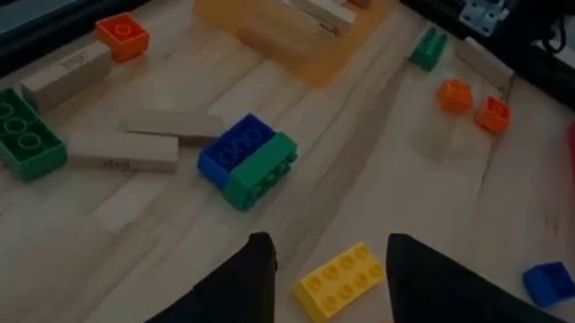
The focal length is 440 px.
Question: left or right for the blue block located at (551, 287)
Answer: right

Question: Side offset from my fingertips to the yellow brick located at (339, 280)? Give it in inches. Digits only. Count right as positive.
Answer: 0.8

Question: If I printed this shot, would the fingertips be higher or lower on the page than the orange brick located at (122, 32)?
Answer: Lower

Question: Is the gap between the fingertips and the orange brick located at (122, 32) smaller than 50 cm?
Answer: Yep

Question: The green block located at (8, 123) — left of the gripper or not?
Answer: Yep

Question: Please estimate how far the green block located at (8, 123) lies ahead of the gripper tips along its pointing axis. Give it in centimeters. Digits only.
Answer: 18.9

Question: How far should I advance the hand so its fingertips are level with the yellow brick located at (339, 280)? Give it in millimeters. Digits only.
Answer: 166

